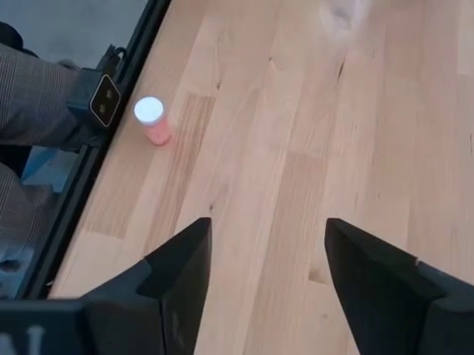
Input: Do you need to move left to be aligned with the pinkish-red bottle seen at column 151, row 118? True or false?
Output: true
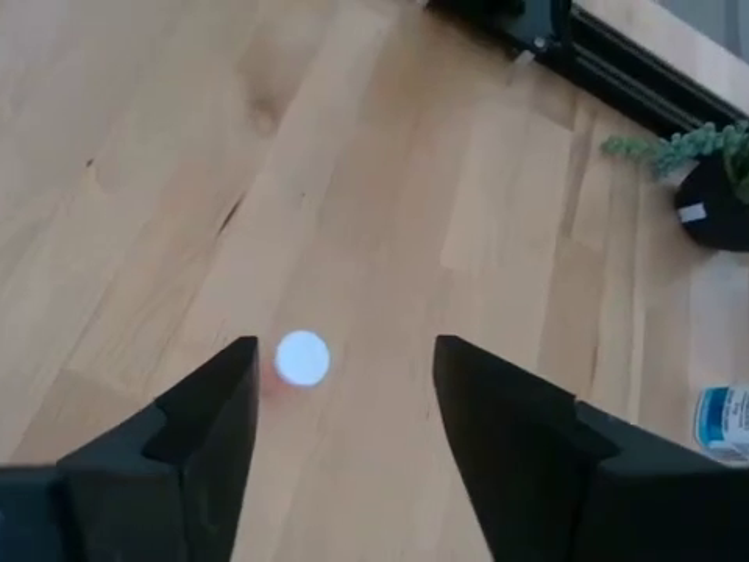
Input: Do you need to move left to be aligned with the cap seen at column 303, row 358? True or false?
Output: true
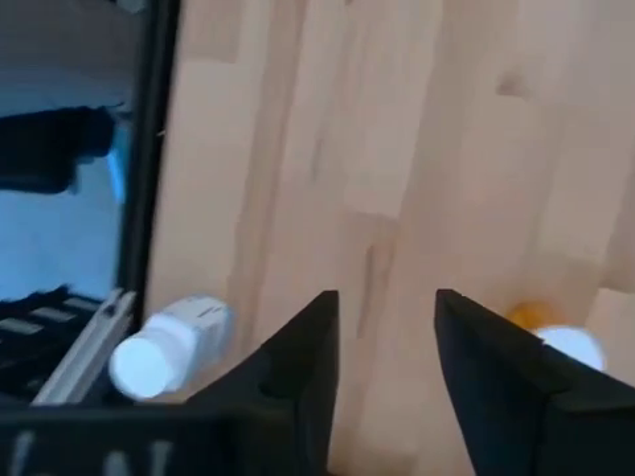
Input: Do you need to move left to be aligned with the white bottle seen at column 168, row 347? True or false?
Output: true
